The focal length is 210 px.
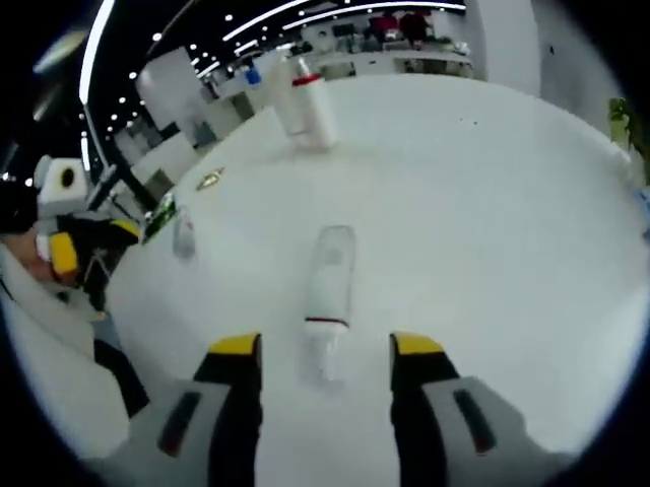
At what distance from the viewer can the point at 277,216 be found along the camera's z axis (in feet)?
0.82

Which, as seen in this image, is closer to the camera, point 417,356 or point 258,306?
point 417,356

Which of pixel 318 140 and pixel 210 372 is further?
pixel 318 140

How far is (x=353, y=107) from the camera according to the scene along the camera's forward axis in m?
0.44

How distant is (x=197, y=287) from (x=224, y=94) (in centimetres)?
374.5

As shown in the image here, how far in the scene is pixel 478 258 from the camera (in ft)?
0.49

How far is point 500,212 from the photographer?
0.548 feet

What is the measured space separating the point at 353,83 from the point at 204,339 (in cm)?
88.7

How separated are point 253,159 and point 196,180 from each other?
180mm

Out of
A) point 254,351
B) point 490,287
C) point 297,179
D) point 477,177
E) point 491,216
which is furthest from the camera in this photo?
point 297,179

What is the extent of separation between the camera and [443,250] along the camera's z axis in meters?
0.17

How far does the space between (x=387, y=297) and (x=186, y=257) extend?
27.0 cm

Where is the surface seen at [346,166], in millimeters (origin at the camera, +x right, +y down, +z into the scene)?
(28, -101, 277)

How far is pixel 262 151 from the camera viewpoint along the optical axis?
400mm

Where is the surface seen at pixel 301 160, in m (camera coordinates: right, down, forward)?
(-0.040, -0.129, 0.323)

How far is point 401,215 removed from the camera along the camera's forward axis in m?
0.20

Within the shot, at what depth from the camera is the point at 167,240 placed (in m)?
0.31

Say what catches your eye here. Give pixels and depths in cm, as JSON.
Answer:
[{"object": "bench", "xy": [488, 203], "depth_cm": 17.8}]
